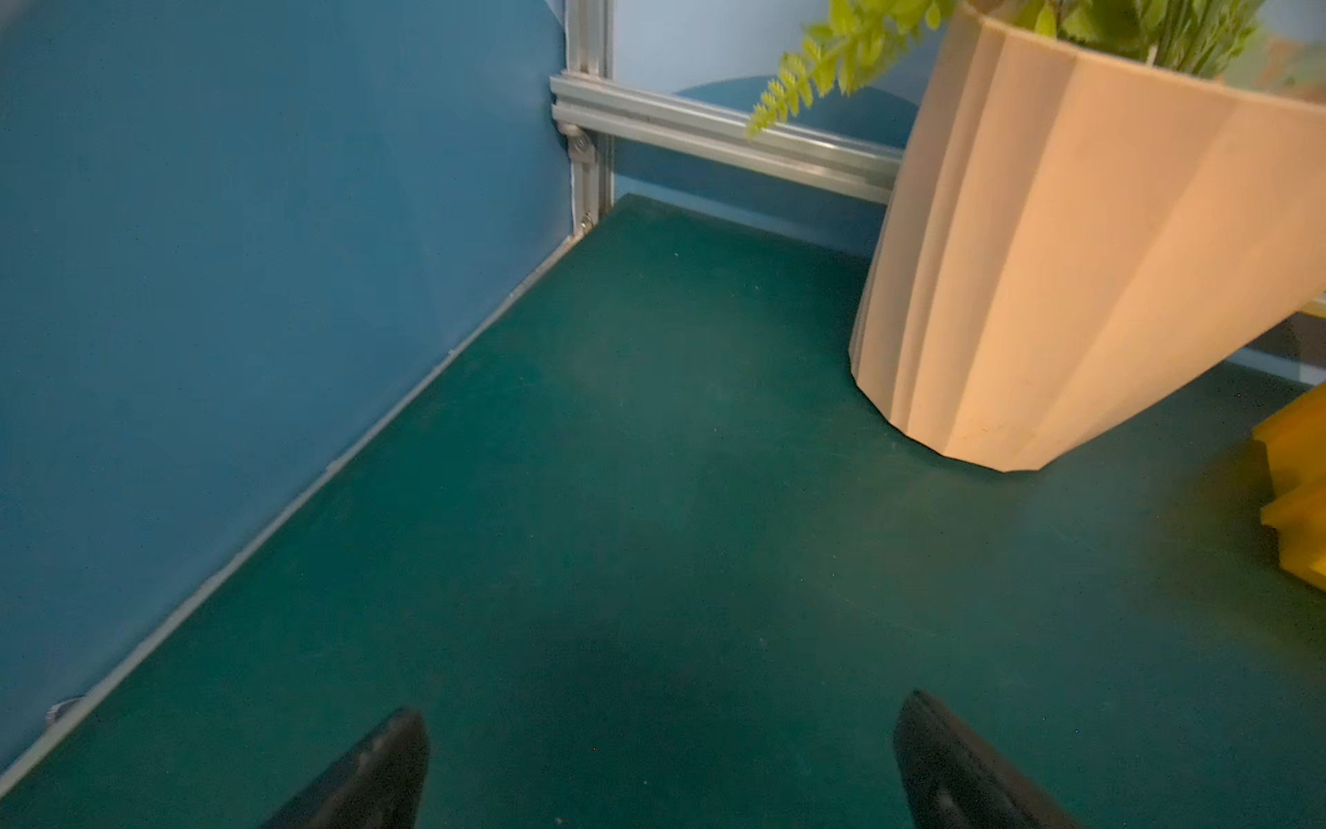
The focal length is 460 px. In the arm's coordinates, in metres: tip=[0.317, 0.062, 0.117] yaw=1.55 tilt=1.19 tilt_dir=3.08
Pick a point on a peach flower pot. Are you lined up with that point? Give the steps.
Peach flower pot: pixel (1076, 251)
Spot straight below the gripper: (619, 807)
Gap right in the image ≈ 0.168 m
Gap up in the image ≈ 0.154 m
Image right, in the arm's axes = (cos(yaw), sin(yaw)) = (cos(1.55), sin(1.55)) = (0.021, 1.000)
Image up, in the arm's axes = (-sin(yaw), cos(yaw)) = (-1.000, 0.021)
Move = gap right × image right + gap up × image up = 0.168 × (0.021, 1.000) + 0.154 × (-1.000, 0.021) = (-0.150, 0.171) m
Goal = tip + move = (0.317, 0.062) + (-0.150, 0.171) = (0.167, 0.233) m
Distance to move = √((-0.150)² + 0.171²) = 0.227 m
Lined up (within 0.02 m)? 0.227 ≥ 0.02, so no
